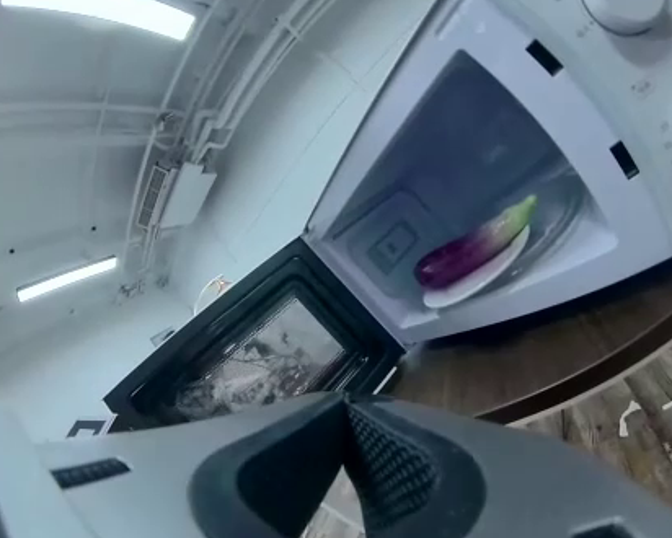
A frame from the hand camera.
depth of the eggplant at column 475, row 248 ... 244 mm
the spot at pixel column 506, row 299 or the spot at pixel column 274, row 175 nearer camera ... the spot at pixel column 506, row 299
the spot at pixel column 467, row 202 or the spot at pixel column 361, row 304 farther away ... the spot at pixel column 467, row 202
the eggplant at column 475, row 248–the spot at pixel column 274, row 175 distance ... 2769 mm
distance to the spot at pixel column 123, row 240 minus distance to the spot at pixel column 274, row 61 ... 919 mm
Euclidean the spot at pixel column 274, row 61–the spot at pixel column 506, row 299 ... 2725 mm
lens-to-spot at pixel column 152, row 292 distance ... 3814 mm
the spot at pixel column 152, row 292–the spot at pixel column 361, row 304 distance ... 4790 mm
